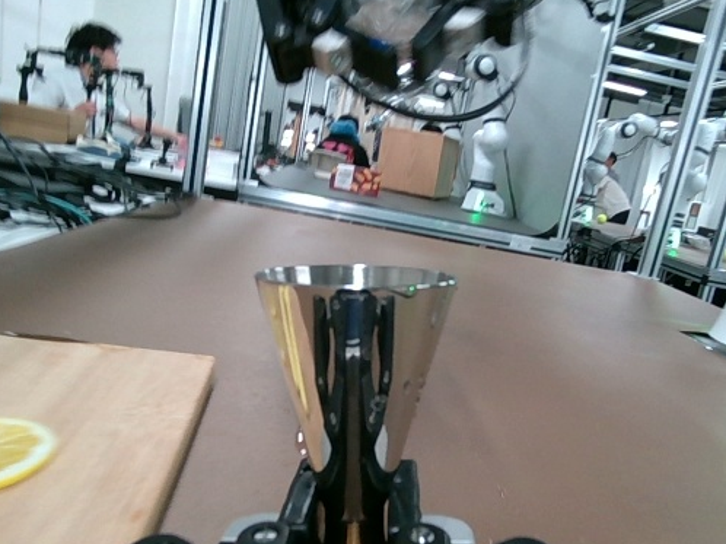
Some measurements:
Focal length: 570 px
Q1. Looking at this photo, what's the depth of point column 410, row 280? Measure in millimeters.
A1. It's 140 millimeters away.

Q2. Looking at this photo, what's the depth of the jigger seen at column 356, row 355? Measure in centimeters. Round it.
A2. Roughly 11 centimeters.

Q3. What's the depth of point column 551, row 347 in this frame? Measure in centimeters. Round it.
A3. Around 65 centimeters.

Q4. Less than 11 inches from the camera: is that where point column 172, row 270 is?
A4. nope

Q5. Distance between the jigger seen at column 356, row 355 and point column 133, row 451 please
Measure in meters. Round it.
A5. About 0.21 meters, straight-line.

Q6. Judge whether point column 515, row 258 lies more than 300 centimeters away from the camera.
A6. nope

